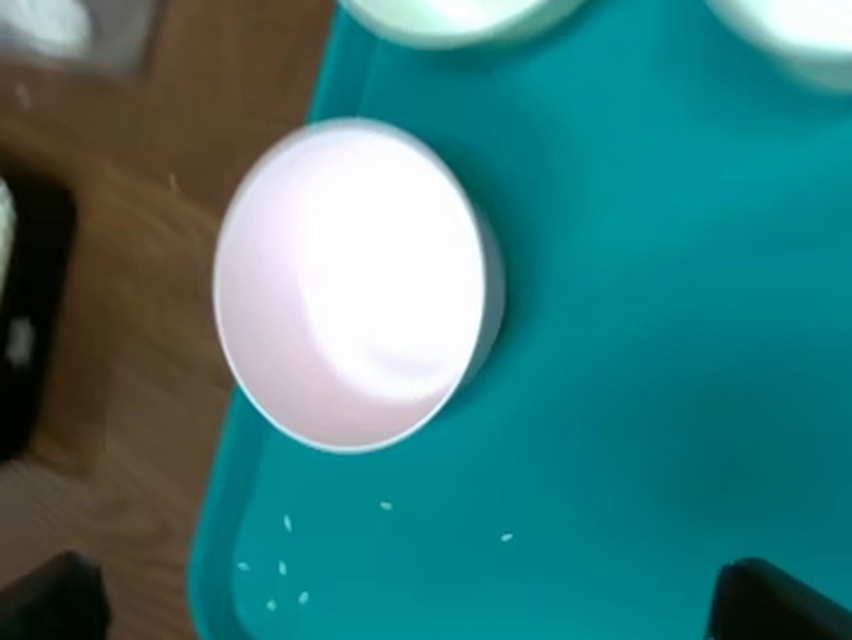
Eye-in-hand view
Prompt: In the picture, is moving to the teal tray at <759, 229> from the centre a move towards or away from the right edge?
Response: Towards.

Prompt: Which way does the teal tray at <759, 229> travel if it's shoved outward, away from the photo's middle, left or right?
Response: Right.

